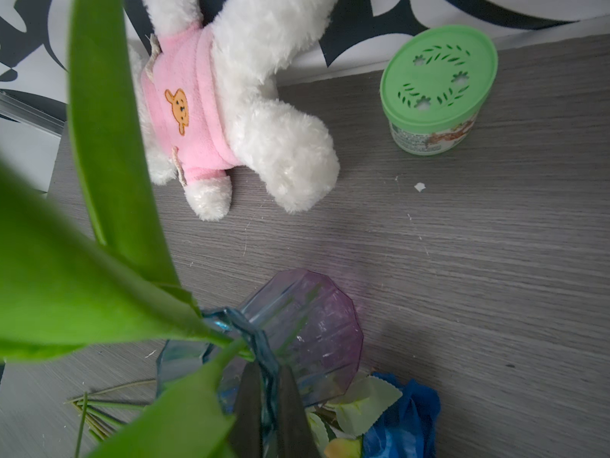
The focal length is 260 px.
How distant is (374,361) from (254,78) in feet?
0.783

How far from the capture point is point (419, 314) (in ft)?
0.677

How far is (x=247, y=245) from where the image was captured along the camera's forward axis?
0.280m

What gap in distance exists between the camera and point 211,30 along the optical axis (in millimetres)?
208

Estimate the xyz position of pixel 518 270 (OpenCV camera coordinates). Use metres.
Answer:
(0.145, 0.027, 0.189)

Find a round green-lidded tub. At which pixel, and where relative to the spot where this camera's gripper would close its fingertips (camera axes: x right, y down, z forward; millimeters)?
(437, 75), offset (96, -147, 87)

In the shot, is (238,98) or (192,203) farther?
(192,203)

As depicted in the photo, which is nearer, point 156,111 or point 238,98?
point 238,98

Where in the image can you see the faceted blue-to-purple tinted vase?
(318,329)

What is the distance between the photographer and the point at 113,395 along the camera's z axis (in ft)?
1.079

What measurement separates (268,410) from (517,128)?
243 millimetres

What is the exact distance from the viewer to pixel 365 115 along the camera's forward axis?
0.253m

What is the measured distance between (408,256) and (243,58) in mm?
198

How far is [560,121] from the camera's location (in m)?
0.196

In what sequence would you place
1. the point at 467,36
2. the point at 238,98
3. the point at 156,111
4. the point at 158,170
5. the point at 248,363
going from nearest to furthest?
the point at 248,363 < the point at 467,36 < the point at 238,98 < the point at 156,111 < the point at 158,170

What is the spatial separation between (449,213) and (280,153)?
13.9cm

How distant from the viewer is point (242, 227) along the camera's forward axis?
0.943ft

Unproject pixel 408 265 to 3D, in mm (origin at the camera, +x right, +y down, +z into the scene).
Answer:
(83, 28, 215)

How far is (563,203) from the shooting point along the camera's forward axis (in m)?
0.187
